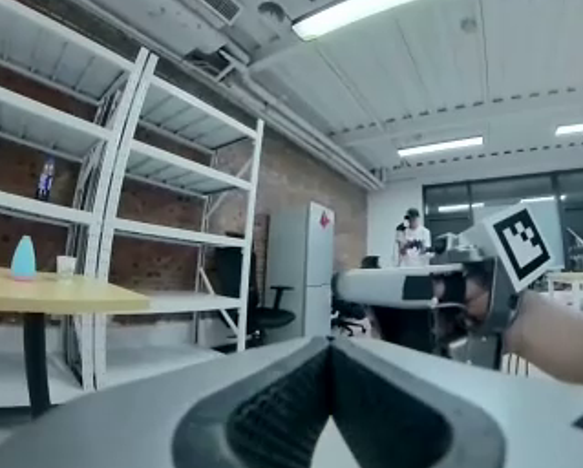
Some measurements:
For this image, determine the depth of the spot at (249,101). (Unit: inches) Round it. Approximately 100 inches.
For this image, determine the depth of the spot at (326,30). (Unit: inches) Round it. Approximately 63 inches.
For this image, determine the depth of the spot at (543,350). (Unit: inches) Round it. Approximately 7 inches.
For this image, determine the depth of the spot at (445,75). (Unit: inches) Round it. Approximately 90 inches.
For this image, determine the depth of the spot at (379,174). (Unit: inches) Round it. Approximately 199 inches.
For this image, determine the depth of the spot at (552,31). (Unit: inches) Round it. Approximately 53 inches.
